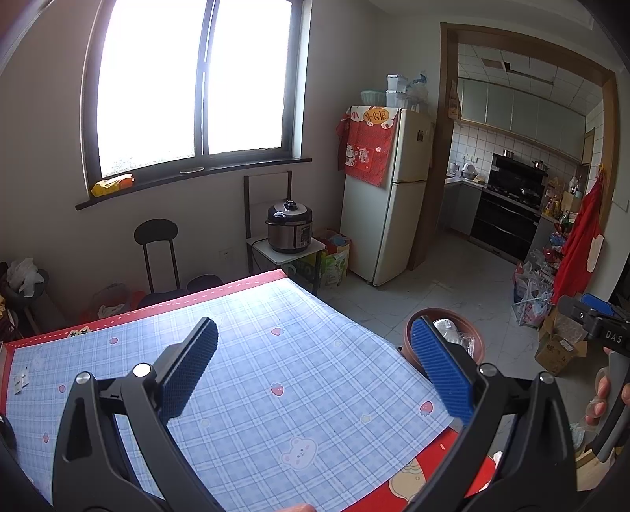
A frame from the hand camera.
For this image, determine the depth of the point at x=142, y=117. [meters] Answer: 0.939
For this image, determine the depth of the bin @ x=473, y=343. [meters] Answer: 0.590
For this image, determine the depth of the point at x=447, y=111. [meters] Answer: 1.510
For this image, determine the depth of the blue checked tablecloth @ x=251, y=379. [meters] Answer: 0.432
